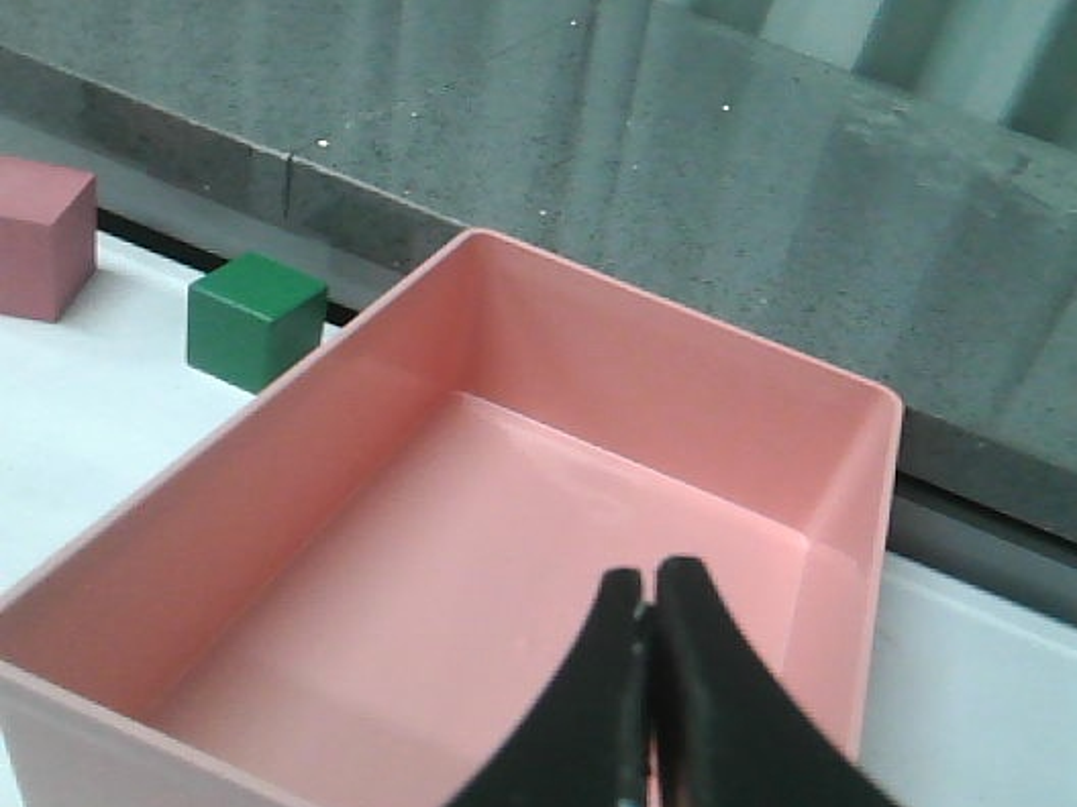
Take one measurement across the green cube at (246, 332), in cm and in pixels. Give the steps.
Actual span ≈ 6.9 cm
Edges: (227, 382), (275, 261)
Span in pixels = √((275 - 227)² + (382 - 261)²) = 130 px
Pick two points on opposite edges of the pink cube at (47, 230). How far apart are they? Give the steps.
Actual span ≈ 8.2 cm
Edges: (47, 166), (47, 320)
Span in pixels = 320 - 166 = 154 px
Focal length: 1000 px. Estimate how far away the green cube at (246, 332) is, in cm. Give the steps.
Depth = focal length · actual span / span in pixels = 1000 · 6.9 / 130 = 53.1 cm
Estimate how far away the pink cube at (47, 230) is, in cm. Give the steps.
Depth = focal length · actual span / span in pixels = 1000 · 8.2 / 154 = 53.2 cm
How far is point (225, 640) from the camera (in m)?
0.391
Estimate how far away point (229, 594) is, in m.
0.389
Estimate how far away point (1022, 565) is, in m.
0.549
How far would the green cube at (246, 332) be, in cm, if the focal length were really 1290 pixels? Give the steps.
Depth = focal length · actual span / span in pixels = 1290 · 6.9 / 130 = 68.5 cm
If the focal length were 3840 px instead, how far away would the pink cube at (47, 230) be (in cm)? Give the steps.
Depth = focal length · actual span / span in pixels = 3840 · 8.2 / 154 = 204.5 cm
